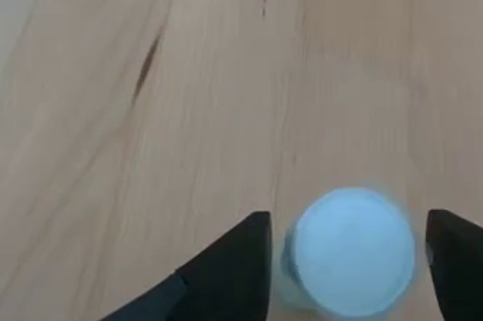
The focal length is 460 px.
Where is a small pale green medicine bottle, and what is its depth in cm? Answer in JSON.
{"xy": [350, 253], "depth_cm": 9.1}
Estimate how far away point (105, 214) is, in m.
0.146
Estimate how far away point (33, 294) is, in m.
0.135
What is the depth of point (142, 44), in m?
0.168
